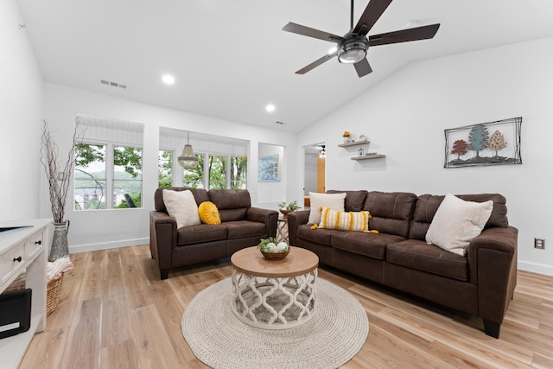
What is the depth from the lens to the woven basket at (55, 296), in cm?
185.6
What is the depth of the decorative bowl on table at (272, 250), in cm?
194.9
